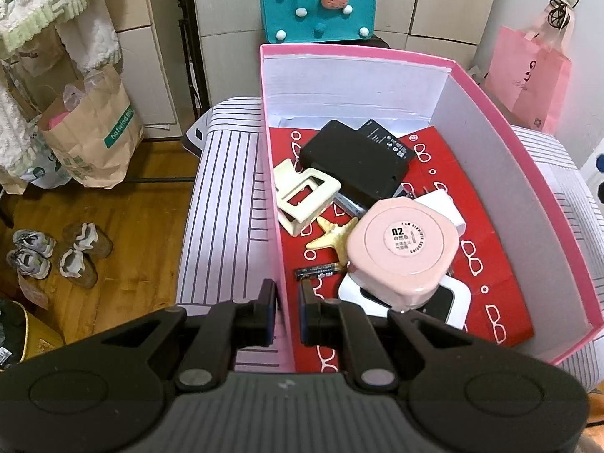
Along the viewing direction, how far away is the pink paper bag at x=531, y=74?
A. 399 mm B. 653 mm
B
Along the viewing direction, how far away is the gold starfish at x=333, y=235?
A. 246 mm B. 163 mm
A
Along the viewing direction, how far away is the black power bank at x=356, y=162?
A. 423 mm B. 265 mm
B
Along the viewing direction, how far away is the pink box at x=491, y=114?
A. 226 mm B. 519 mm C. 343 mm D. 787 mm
A
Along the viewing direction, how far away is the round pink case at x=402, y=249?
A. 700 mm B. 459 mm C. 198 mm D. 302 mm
C
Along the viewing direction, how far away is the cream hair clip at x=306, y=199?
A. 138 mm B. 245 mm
B
